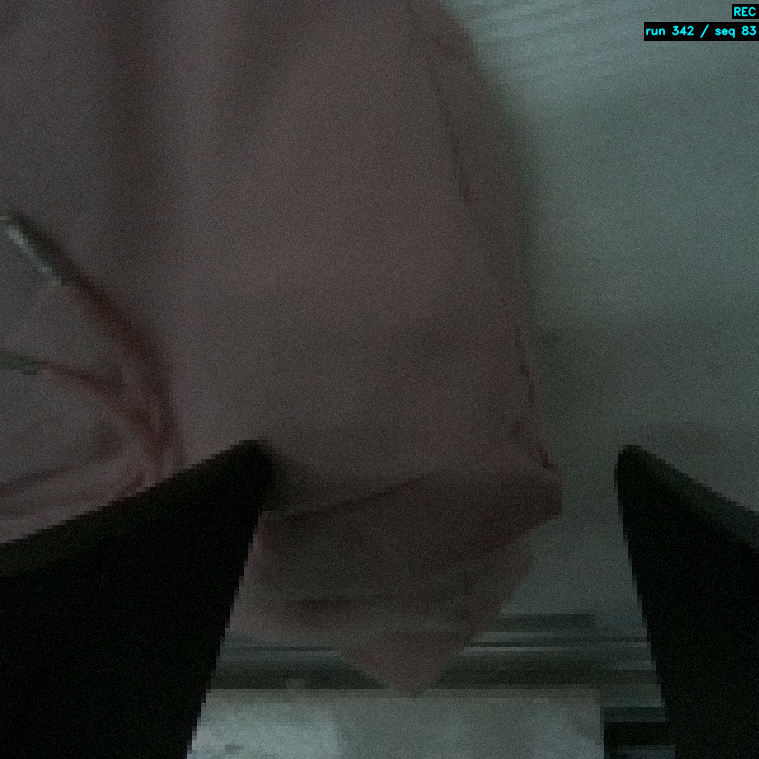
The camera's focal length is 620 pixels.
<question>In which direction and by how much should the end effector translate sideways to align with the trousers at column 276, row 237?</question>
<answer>Left: 3.7 centimeters.</answer>
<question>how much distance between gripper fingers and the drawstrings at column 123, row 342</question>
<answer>About 9.5 centimeters.</answer>
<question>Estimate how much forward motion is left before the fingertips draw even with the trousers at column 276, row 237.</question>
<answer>About 3.3 centimeters.</answer>
